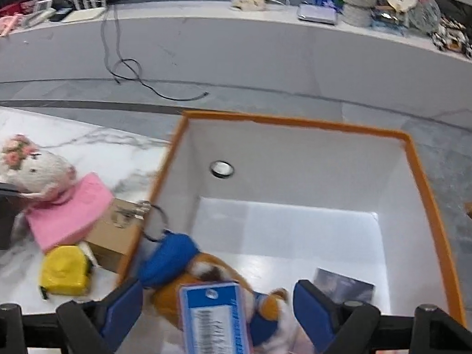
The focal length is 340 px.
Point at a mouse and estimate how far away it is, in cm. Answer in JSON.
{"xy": [36, 170], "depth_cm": 34.1}
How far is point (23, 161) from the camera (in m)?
0.350
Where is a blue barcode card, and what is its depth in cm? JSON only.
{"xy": [215, 326], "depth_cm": 18.3}
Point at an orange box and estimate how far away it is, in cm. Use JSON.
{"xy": [431, 208], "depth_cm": 22.2}
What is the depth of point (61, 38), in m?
1.290
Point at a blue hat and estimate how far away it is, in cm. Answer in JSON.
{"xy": [174, 262], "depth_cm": 20.4}
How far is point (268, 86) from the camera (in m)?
1.265
